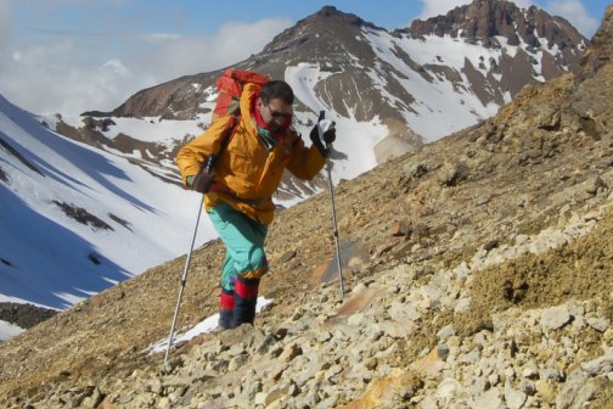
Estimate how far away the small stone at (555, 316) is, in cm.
541.4
